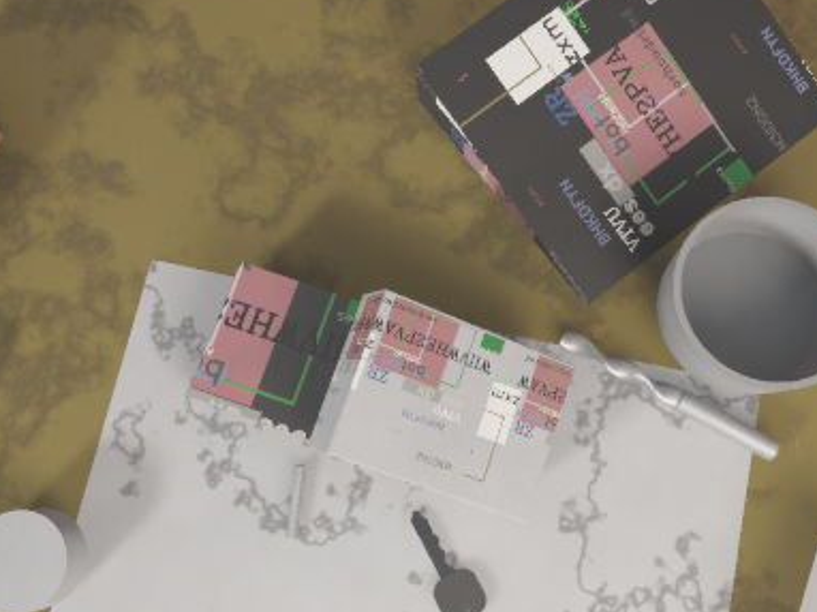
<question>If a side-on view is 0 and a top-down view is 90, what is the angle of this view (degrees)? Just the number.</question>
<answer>79</answer>
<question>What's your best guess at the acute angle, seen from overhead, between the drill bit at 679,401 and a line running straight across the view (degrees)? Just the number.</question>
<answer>30</answer>
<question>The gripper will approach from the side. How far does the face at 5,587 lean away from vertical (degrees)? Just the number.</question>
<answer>90</answer>
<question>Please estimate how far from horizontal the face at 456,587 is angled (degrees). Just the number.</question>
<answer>0</answer>
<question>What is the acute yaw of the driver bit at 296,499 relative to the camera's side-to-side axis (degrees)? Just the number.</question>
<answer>84</answer>
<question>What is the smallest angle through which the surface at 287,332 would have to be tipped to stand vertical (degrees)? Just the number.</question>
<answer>90</answer>
